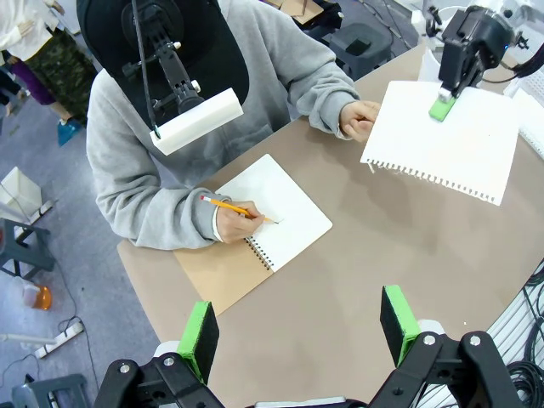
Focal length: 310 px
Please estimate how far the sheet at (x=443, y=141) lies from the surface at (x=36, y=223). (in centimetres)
240.0 cm.

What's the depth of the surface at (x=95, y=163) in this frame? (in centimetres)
55.5 cm.

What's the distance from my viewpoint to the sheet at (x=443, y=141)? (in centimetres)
34.6 cm.

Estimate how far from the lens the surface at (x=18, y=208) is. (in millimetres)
1642 mm.

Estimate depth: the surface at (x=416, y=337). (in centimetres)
10.5 cm.

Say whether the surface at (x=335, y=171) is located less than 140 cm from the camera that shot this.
Yes.

